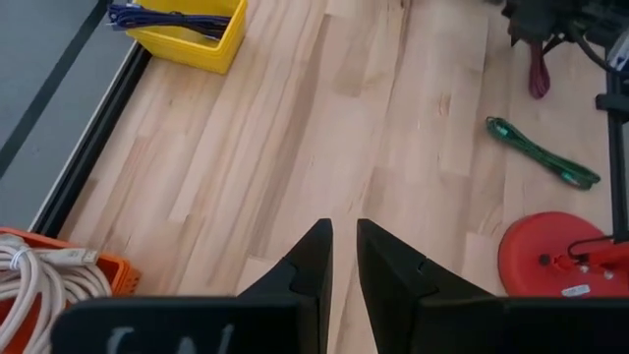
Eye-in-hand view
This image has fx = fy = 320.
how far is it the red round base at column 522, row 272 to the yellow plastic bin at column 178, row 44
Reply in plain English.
The red round base at column 522, row 272 and the yellow plastic bin at column 178, row 44 are 54 centimeters apart.
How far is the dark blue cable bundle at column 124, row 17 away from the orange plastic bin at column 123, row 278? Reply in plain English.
In the real scene, the dark blue cable bundle at column 124, row 17 and the orange plastic bin at column 123, row 278 are separated by 34 centimeters, point to point.
